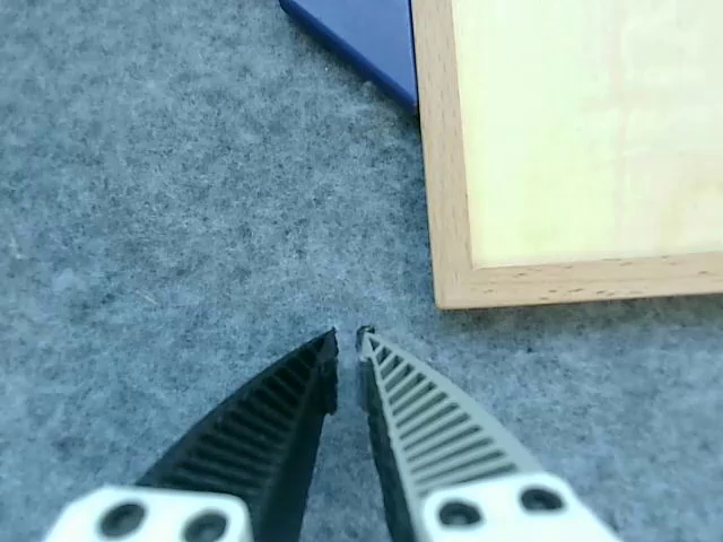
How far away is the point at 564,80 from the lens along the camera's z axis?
0.424 feet

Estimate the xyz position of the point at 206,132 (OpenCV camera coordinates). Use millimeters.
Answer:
(-42, -38, 139)

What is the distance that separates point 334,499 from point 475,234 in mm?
76

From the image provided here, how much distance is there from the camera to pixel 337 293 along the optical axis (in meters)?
0.134

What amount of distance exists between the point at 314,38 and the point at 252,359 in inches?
3.44

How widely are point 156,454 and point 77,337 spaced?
39 mm

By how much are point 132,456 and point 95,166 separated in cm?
8.0

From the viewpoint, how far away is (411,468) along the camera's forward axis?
8.3 centimetres

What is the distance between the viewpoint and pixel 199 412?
137mm

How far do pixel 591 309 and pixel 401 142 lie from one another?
0.064 meters

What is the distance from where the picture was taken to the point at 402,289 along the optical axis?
132mm

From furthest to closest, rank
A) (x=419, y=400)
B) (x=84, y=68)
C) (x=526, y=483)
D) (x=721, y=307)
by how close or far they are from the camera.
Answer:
(x=84, y=68) > (x=721, y=307) > (x=419, y=400) > (x=526, y=483)

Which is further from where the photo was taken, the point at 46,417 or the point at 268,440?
the point at 46,417

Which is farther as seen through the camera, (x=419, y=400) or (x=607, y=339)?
(x=607, y=339)

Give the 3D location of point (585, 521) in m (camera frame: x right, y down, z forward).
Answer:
(0.030, 0.034, 0.069)

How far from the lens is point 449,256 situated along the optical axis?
12.2 cm

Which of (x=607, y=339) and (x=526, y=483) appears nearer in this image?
(x=526, y=483)

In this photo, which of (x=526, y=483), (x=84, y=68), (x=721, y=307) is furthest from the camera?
(x=84, y=68)

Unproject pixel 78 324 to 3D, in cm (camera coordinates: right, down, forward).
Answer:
(-7.8, 1.4, 14.1)

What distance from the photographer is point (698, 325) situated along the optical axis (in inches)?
4.85

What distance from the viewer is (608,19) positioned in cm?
12.8

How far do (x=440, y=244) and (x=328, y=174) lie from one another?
0.036 meters

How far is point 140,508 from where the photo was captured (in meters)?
0.073
